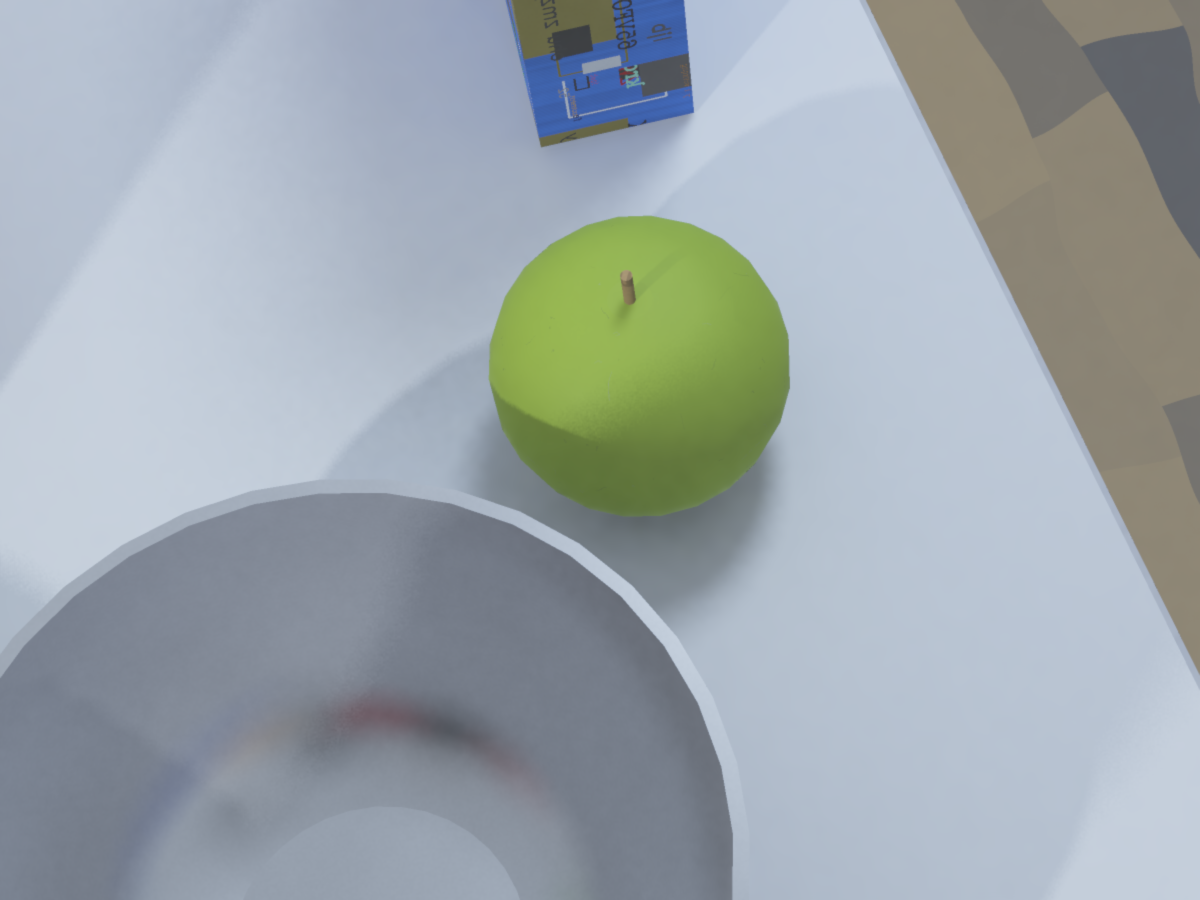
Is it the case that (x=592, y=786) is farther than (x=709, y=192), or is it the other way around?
(x=709, y=192)

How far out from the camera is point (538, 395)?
1.756 feet

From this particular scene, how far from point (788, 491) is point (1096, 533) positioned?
6.8 cm

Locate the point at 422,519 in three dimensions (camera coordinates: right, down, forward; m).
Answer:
(-0.035, 0.014, 0.515)

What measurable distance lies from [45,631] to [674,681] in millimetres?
123

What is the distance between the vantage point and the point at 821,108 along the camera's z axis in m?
0.618

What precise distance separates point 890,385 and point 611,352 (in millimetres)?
85

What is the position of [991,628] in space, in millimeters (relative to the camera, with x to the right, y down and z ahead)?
(84, 38, 558)

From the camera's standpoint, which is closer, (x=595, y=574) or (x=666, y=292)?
(x=595, y=574)

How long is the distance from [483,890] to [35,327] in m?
0.177

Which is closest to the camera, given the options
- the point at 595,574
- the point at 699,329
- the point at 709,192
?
the point at 595,574

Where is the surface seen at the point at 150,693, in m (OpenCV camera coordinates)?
(-0.093, 0.050, 0.533)

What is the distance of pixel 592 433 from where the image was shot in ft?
1.744

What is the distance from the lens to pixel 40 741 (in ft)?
1.696

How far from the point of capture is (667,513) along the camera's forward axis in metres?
0.555

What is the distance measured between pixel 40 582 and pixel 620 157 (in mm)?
168

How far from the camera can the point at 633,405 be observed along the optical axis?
1.732ft

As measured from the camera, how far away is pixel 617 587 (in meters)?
0.497

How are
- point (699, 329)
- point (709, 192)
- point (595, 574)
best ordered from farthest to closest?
point (709, 192) → point (699, 329) → point (595, 574)

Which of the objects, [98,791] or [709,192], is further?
[709,192]

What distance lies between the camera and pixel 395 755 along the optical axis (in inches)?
21.64

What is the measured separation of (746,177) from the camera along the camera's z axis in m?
0.611

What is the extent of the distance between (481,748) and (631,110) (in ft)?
0.530
